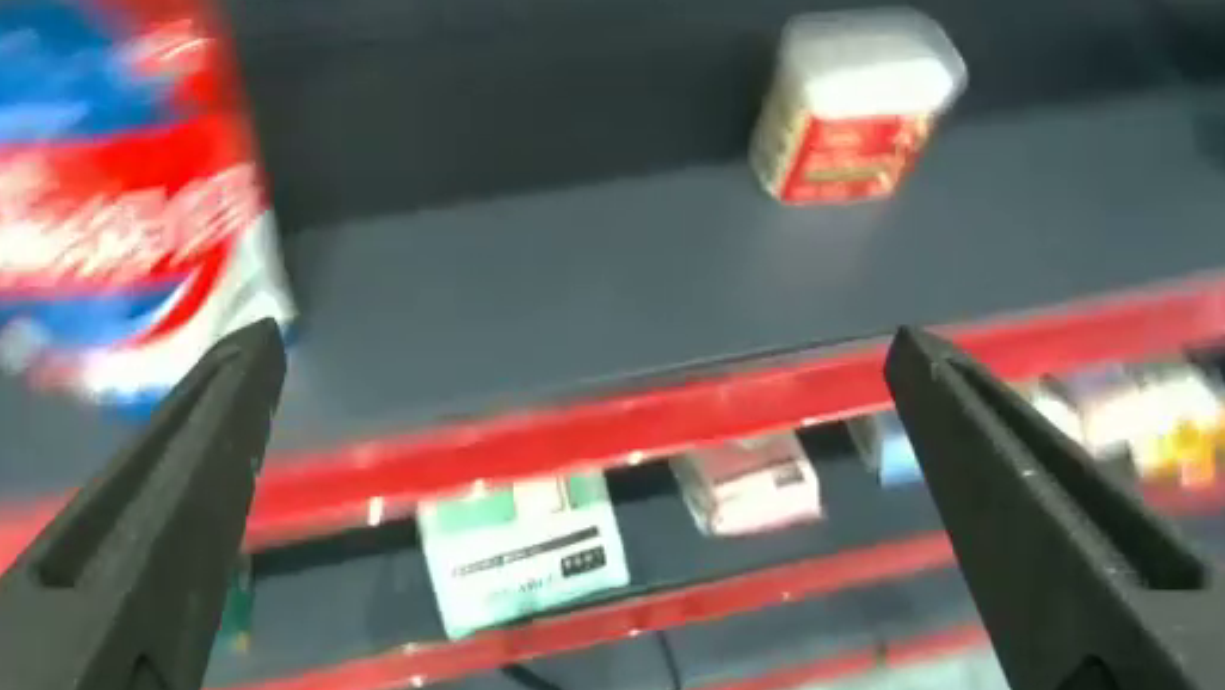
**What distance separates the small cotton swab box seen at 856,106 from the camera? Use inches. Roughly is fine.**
I'd say 15 in.

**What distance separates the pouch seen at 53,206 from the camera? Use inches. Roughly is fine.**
I'd say 11 in.

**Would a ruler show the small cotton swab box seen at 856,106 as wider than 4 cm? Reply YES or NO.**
YES.

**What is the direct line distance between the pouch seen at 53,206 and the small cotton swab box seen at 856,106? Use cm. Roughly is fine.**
~36 cm

